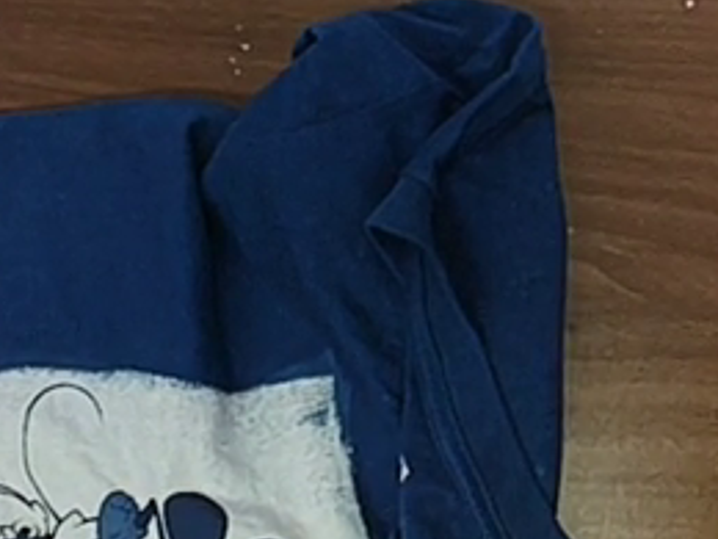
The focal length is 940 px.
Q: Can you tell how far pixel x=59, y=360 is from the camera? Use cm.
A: About 36.3 cm
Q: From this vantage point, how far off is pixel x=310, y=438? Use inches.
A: About 13.3 in
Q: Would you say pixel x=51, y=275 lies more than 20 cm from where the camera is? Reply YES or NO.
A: YES
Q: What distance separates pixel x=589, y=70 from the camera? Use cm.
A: About 38.0 cm
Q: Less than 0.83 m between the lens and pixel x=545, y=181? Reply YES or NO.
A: YES
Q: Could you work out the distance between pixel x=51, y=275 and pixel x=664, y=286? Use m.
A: About 0.246 m
